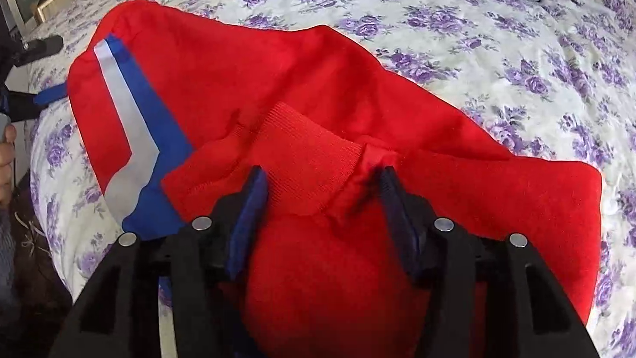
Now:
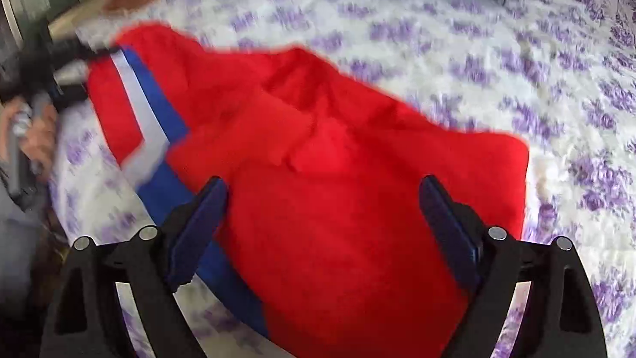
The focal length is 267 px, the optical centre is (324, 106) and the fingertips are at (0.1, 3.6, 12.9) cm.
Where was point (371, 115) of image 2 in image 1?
[429, 134]
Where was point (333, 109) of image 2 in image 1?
[381, 122]
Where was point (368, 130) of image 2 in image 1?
[427, 156]
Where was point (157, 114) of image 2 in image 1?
[148, 121]
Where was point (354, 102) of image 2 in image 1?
[407, 114]
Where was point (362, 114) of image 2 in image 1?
[418, 131]
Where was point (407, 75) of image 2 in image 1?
[461, 75]
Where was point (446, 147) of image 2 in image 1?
[526, 181]
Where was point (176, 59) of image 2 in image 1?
[173, 41]
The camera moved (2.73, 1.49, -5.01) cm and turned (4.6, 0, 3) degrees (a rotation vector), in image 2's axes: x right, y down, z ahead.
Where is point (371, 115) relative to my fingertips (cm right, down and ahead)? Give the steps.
In image 1: (429, 134)
Lens distortion: too large to triangulate
Depth by eye ≈ 17.9 cm
Right of the camera = (x - centre x) · depth / focal length = (371 - 324) · 17.9 / 267 = 3.2 cm
Down from the camera = (y - centre y) · depth / focal length = (115 - 106) · 17.9 / 267 = 0.6 cm
From the fingertips = (right, down, depth) - fingertips = (3.2, 0.6, 17.9) - (0.1, 3.6, 12.9) = (3.1, -3.0, 5.0) cm
Between the fingers? no
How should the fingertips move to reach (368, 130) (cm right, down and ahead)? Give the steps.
In image 1: (427, 156)
Lens distortion: too large to triangulate
Depth by eye ≈ 16.1 cm
Right of the camera = (x - centre x) · depth / focal length = (368 - 324) · 16.1 / 267 = 2.7 cm
Down from the camera = (y - centre y) · depth / focal length = (130 - 106) · 16.1 / 267 = 1.4 cm
From the fingertips = (right, down, depth) - fingertips = (2.7, 1.4, 16.1) - (0.1, 3.6, 12.9) = (2.6, -2.2, 3.2) cm
Between the fingers? no
